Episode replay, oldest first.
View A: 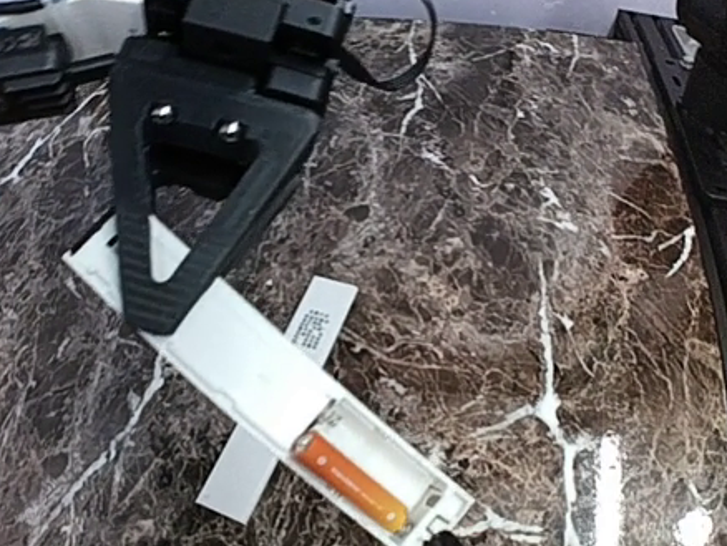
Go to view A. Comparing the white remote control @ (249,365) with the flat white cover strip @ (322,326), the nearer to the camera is the white remote control.
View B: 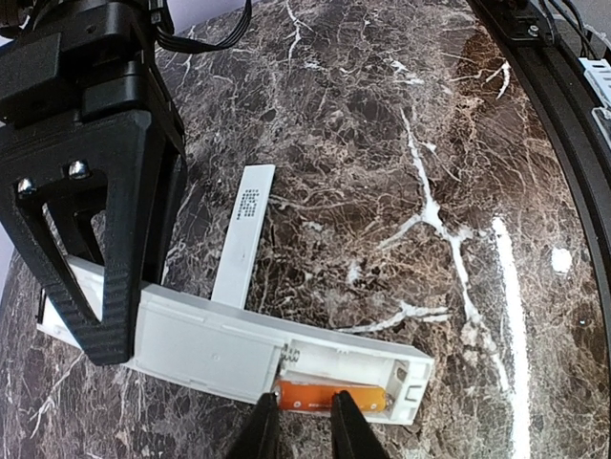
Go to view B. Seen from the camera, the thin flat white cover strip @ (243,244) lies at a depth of 9.7 inches.
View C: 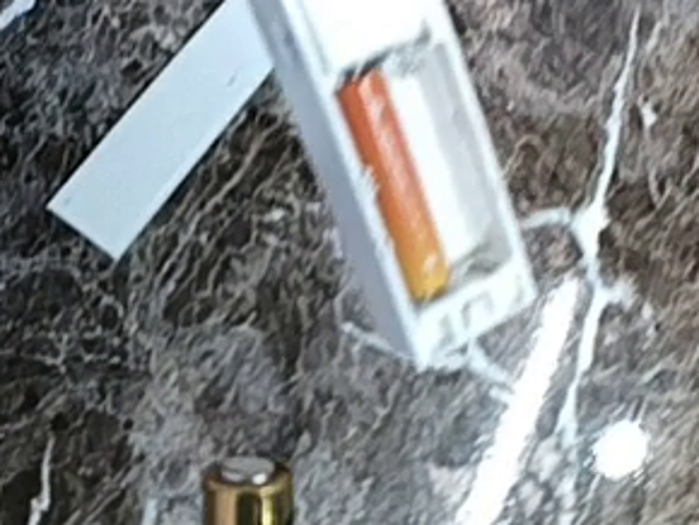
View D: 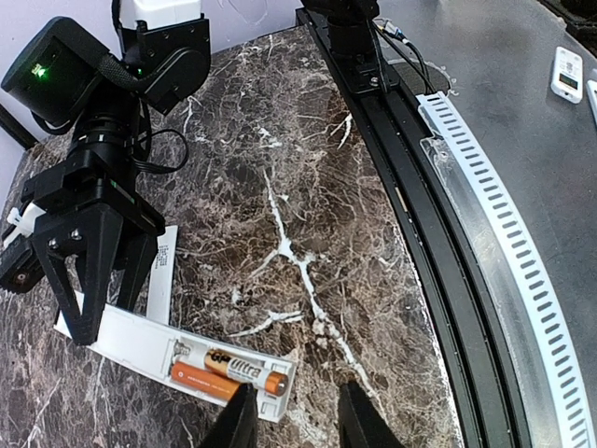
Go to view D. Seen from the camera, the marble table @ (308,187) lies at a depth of 13.3 inches.
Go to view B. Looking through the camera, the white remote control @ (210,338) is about 3.9 inches away.
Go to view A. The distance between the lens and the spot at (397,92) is 18.4 inches.
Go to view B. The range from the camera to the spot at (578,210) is 6.8 inches.
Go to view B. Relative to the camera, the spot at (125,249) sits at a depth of 3.4 inches.
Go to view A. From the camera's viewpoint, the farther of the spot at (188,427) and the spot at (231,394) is the spot at (188,427).
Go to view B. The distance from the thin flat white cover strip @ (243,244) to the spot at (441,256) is 5.6 inches.
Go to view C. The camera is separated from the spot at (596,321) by 11.2 inches.
